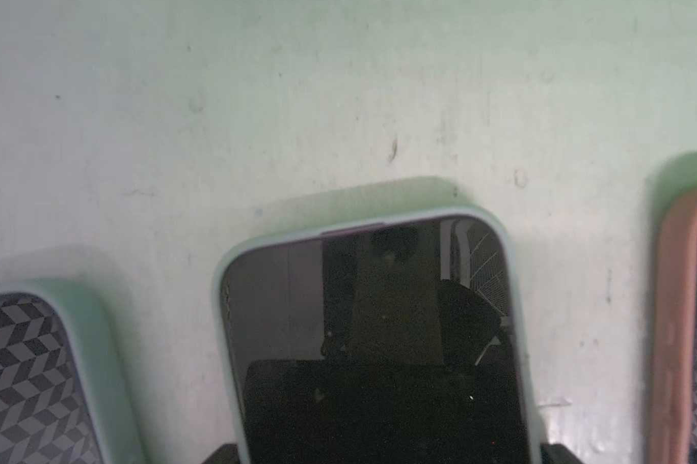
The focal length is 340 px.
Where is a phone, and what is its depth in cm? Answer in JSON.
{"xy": [369, 316], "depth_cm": 8.1}
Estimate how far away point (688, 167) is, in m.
0.088
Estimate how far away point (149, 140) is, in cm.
8.9
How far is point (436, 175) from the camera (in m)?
0.089
